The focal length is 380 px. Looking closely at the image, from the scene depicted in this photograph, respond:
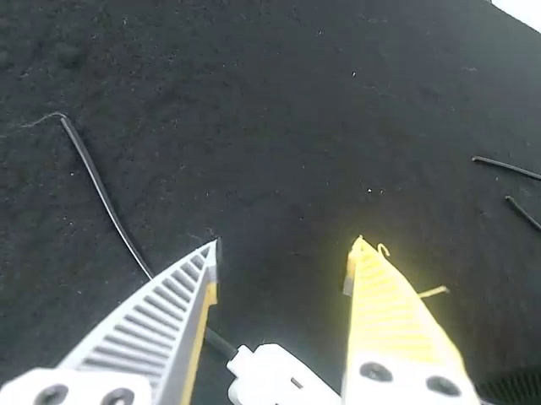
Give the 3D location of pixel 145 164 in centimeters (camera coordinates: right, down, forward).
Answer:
(-5.5, -1.5, 18.6)

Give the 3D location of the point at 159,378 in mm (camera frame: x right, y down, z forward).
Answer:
(-20, 37, 78)

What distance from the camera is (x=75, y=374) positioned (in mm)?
74

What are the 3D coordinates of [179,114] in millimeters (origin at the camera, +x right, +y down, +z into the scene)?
(-43, -43, 204)

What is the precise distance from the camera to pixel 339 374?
183 mm

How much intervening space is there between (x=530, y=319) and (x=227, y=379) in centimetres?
19.7

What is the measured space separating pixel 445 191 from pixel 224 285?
0.165 meters

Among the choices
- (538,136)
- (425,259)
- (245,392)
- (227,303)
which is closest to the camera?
(245,392)

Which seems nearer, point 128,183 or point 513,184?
point 128,183

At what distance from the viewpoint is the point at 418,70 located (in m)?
0.297

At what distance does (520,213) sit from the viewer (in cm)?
27.4

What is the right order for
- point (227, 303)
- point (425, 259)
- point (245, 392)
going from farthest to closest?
point (425, 259) > point (227, 303) > point (245, 392)

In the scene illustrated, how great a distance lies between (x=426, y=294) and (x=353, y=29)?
7.62 inches

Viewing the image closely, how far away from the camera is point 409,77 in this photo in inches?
11.39

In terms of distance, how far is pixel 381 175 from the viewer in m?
0.241

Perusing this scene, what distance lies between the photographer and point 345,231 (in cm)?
21.5

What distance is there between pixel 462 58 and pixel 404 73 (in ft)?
0.251

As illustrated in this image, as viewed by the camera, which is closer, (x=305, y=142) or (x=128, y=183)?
(x=128, y=183)

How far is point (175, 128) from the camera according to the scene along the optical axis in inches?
7.85

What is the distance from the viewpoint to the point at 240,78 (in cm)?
22.9

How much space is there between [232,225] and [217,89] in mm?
82

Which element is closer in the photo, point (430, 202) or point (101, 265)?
point (101, 265)

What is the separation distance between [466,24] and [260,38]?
219mm
